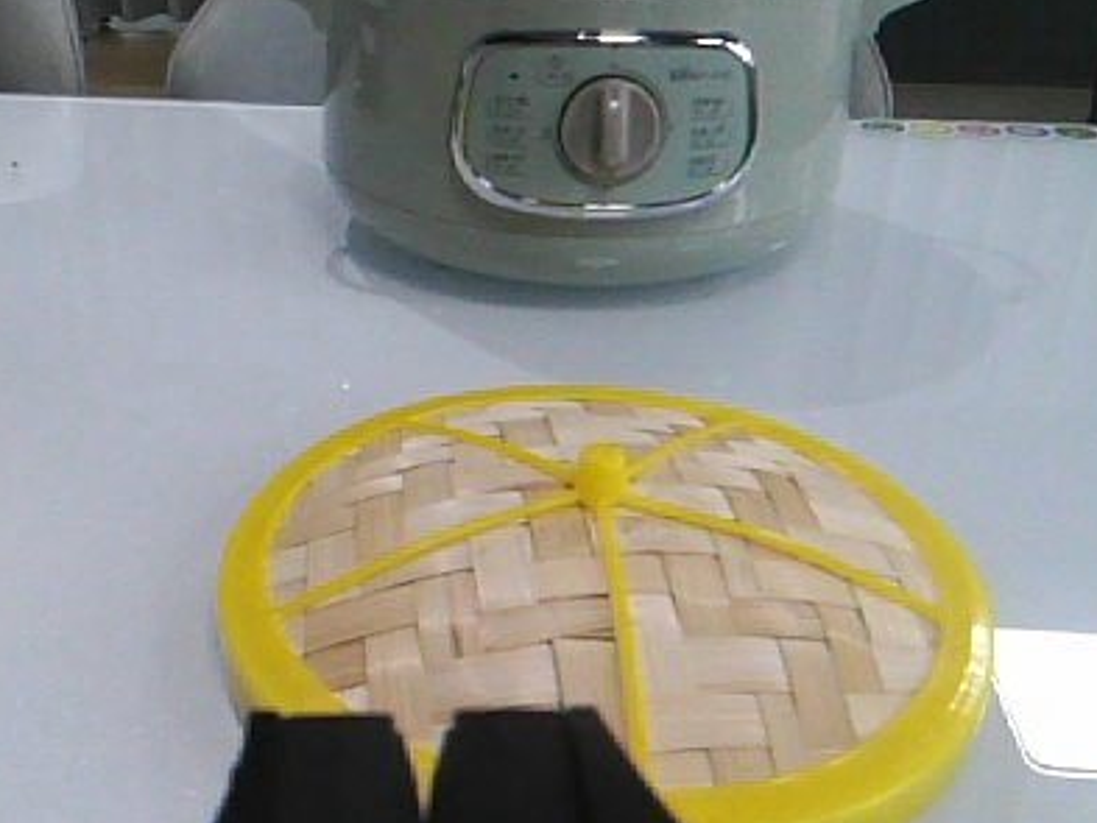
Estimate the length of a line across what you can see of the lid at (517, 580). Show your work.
Physical size ≈ 21.5 cm
Opposite edges: (251, 501), (984, 719)
Apparent size = sqrt((984 - 251)^2 + (719 - 501)^2) = 765 px
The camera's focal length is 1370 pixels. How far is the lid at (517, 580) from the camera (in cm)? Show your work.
Distance from the camera = focal length * physical size / apparent size = 1370 * 21.5 / 765 = 38.5 cm
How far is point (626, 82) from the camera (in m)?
0.531
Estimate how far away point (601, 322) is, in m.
0.589
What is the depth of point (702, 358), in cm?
56.0
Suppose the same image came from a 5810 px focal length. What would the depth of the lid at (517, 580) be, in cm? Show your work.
Distance from the camera = focal length * physical size / apparent size = 5810 * 21.5 / 765 = 163.3 cm
